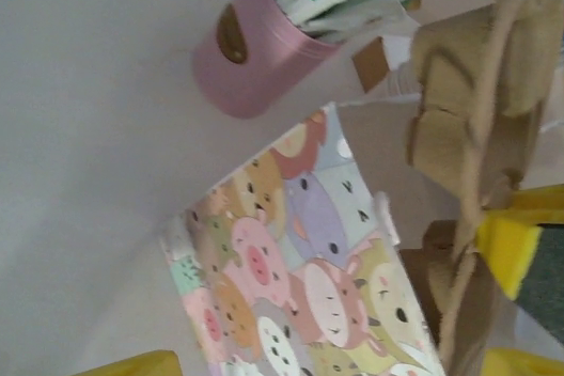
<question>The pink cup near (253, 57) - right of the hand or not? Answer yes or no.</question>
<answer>no</answer>
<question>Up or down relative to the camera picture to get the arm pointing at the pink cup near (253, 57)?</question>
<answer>up</answer>
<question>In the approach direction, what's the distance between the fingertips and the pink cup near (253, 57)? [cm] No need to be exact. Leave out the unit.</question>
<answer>35</answer>
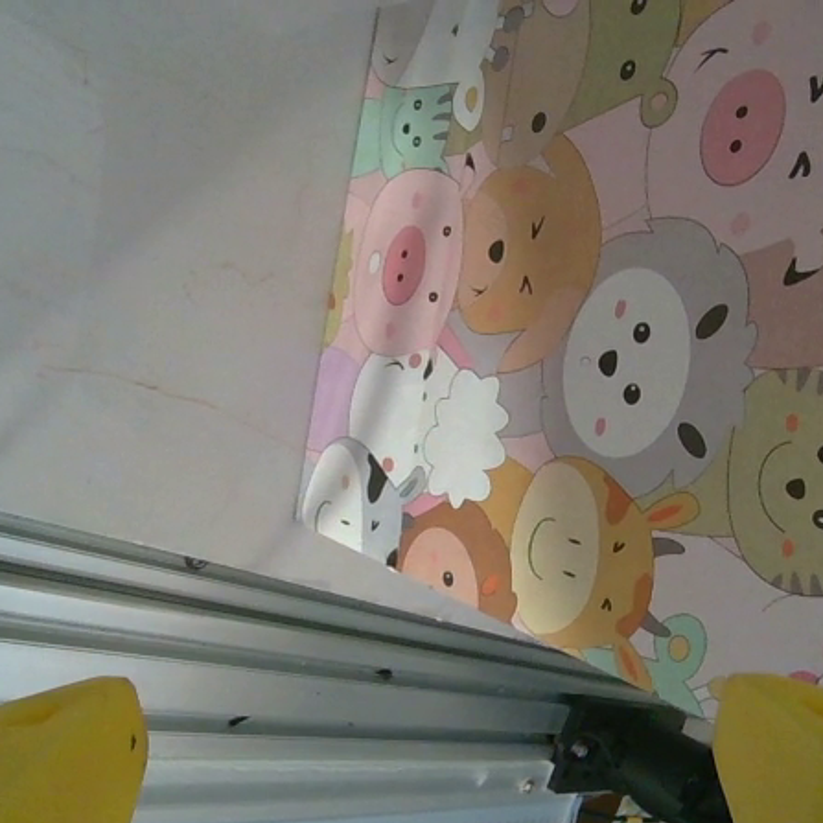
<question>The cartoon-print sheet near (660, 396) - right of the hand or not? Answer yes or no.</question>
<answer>yes</answer>
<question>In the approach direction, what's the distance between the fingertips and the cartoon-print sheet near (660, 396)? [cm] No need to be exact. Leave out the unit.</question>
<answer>10</answer>
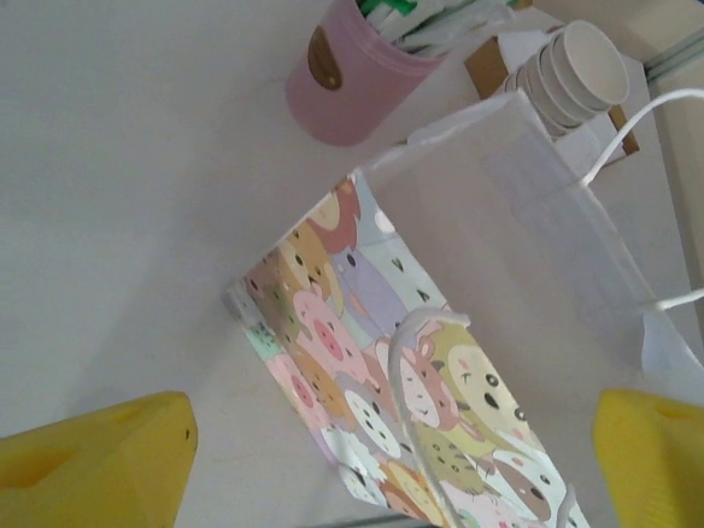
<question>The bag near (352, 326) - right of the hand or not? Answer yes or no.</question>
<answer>no</answer>
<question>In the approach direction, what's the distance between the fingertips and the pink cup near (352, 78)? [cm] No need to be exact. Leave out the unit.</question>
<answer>35</answer>
